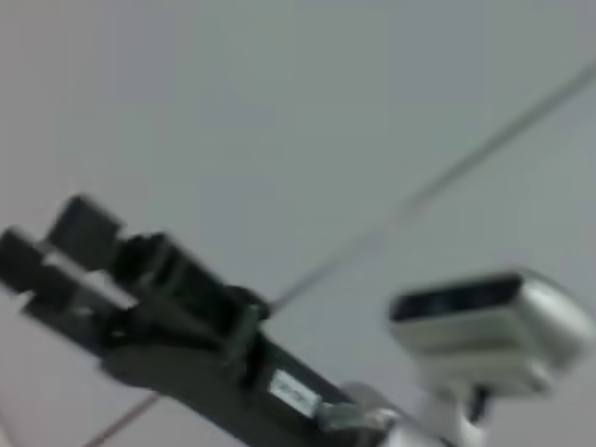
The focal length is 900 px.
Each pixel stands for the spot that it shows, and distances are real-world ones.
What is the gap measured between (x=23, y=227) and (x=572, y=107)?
453 mm

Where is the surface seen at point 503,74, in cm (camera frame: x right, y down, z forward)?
(16.6, -12.1, 73.4)

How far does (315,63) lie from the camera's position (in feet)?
2.472

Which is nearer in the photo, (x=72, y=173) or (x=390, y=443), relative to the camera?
(x=390, y=443)

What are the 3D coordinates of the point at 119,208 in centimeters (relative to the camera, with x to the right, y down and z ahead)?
(-14.5, -1.2, 73.5)

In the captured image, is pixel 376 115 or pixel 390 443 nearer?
pixel 390 443

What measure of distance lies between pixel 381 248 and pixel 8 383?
30.6cm

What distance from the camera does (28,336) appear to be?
71.4cm

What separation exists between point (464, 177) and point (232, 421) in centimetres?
37.8

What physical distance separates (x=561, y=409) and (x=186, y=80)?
39.3 centimetres

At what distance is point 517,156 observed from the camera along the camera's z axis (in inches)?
28.18

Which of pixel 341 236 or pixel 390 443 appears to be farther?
pixel 341 236

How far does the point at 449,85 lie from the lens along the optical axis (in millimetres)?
736

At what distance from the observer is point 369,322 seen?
2.283 ft

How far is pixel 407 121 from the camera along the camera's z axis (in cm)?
73.2

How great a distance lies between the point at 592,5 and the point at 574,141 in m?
0.123

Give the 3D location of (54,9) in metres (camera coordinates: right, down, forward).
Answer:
(-0.214, -0.189, 0.789)

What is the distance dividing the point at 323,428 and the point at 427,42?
0.437m

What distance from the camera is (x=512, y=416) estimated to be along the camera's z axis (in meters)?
0.670

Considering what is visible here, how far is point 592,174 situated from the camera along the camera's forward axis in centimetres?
70.6

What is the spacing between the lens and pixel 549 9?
748mm
